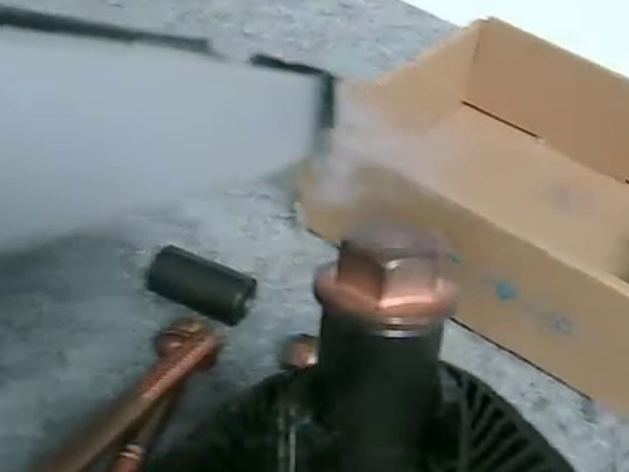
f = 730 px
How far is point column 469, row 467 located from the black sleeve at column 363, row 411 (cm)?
1.6 cm.
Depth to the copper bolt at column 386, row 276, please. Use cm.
9.2 cm.
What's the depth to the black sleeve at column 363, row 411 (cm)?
9.9 cm.
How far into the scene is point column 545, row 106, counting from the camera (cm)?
36.5 cm.
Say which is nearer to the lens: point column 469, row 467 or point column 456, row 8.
Point column 469, row 467.
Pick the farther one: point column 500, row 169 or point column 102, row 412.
Point column 500, row 169.
